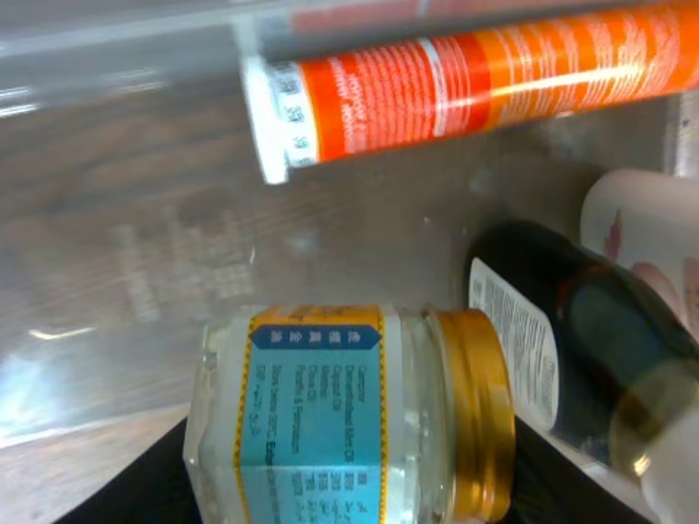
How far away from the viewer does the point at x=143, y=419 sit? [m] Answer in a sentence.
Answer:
Measured from the camera, the point at x=143, y=419 is 0.179 m away.
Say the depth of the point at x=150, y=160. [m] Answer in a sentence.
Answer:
The range from the camera to the point at x=150, y=160 is 0.153 m.
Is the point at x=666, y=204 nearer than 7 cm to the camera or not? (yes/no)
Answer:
No
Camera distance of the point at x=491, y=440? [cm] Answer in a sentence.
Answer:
The point at x=491, y=440 appears at a camera distance of 7.2 cm.
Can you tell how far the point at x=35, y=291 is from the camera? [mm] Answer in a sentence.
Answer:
The camera sees the point at x=35, y=291 at a depth of 160 mm.
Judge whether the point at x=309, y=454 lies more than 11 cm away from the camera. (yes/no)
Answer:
No
